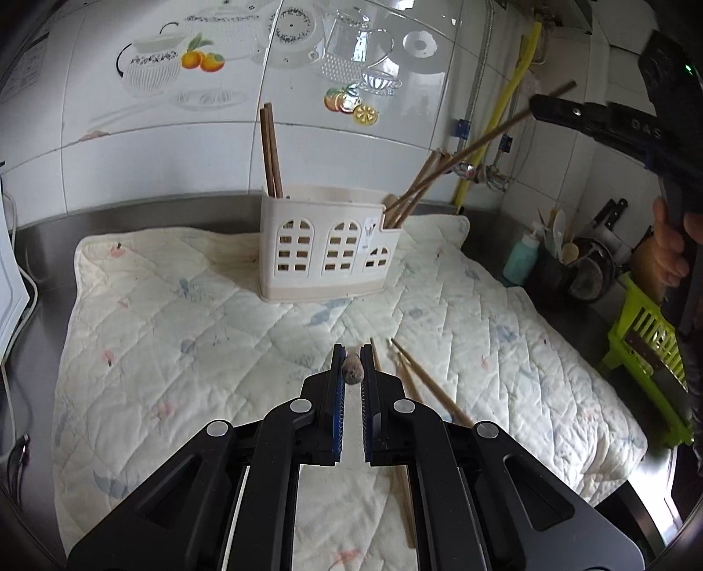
depth of pixel (x=482, y=384) (mm) = 294
greater camera distance (pixel (x=425, y=369), pixel (x=167, y=399)) = pixel (x=425, y=369)
nearest to cam (pixel (x=428, y=315)|pixel (x=234, y=403)) = pixel (x=234, y=403)
camera range to pixel (x=502, y=319) (mm) = 419
pixel (x=384, y=395) depth estimate (mm) = 86
